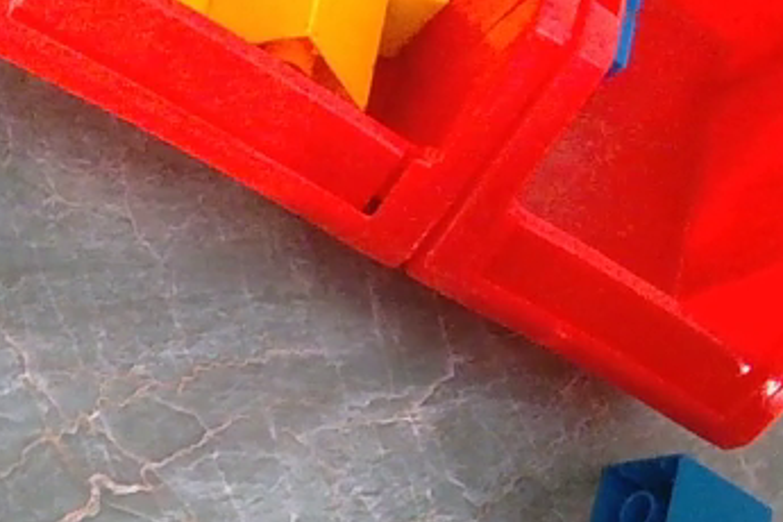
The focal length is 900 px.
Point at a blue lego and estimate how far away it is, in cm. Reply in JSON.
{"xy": [663, 507], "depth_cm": 25.1}
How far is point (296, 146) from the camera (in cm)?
20.6
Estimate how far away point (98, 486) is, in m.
0.206
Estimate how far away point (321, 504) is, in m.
0.230
